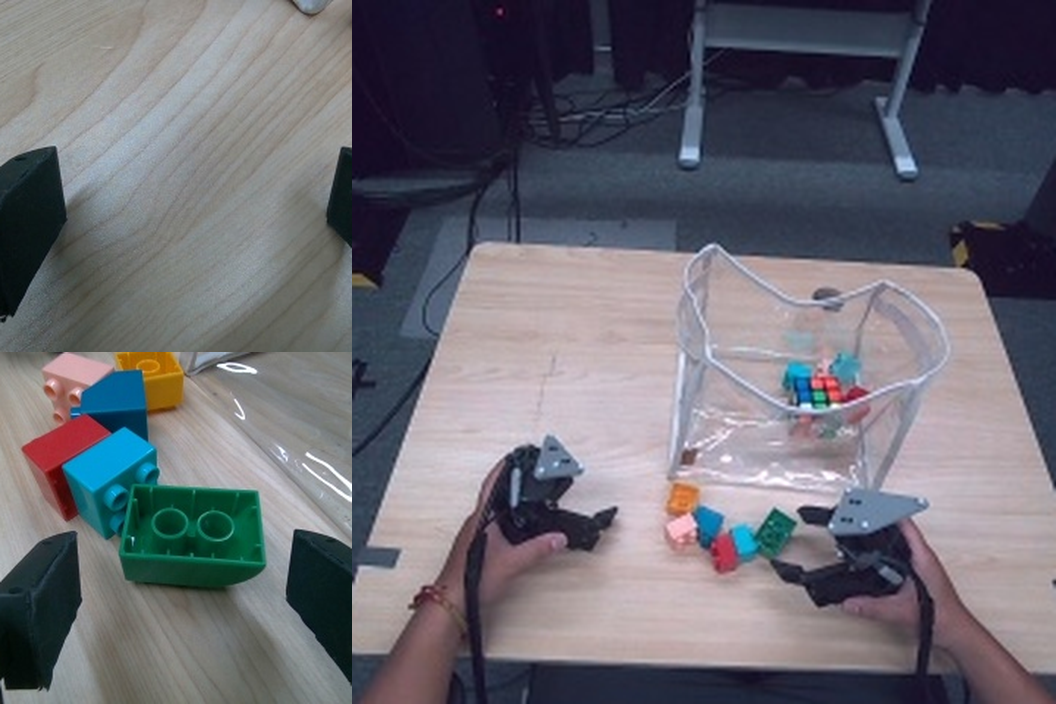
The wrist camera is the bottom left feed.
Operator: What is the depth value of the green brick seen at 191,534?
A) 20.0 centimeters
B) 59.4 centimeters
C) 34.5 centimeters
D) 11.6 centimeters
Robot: D
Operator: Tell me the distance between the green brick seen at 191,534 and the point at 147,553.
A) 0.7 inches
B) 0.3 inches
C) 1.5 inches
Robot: A
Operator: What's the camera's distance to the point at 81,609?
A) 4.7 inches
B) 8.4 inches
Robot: A
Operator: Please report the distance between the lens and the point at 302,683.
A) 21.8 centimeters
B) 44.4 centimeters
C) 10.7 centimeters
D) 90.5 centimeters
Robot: C
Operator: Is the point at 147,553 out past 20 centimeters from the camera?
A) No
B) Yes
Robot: A
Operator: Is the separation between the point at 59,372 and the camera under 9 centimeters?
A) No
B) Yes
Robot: A
